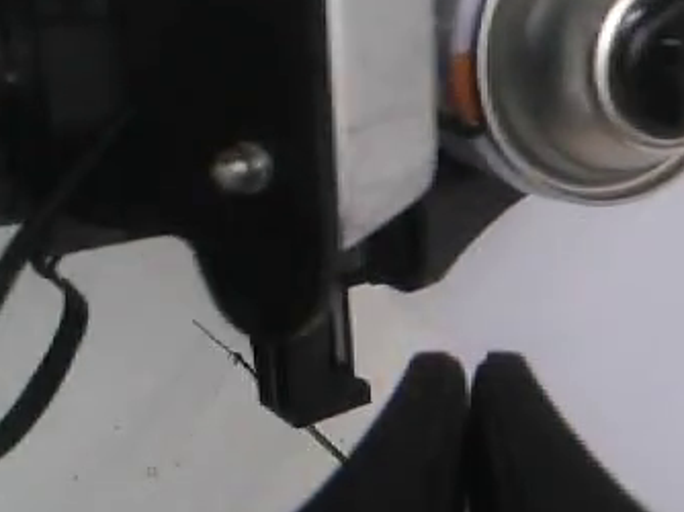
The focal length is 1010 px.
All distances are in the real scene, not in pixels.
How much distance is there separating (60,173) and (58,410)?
249 millimetres

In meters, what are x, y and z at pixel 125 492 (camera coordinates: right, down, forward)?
(-0.074, 0.082, 0.370)

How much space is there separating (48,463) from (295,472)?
0.10 m

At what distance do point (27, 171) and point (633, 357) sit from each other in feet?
0.64

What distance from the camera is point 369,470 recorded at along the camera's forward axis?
0.09 metres

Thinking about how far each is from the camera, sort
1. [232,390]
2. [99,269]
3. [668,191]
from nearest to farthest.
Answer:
[668,191]
[232,390]
[99,269]

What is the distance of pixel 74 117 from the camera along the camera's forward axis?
16.3 centimetres

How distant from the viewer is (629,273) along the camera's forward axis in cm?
31.0

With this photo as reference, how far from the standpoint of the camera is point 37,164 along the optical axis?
0.17m

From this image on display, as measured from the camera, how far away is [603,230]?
1.047ft

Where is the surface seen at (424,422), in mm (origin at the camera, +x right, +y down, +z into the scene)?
(8, 16, 97)

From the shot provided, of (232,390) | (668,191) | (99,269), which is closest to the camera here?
(668,191)

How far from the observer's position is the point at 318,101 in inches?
5.12

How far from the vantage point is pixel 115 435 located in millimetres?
382

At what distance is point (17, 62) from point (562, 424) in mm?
105

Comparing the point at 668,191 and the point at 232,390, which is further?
the point at 232,390

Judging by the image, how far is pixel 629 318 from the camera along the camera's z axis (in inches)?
11.99

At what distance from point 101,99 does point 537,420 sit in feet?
0.31

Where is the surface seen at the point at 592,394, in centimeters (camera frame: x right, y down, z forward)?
(7.6, 4.2, 30.2)

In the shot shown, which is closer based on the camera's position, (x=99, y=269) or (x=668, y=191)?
(x=668, y=191)

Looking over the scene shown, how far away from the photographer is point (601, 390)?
0.30 metres
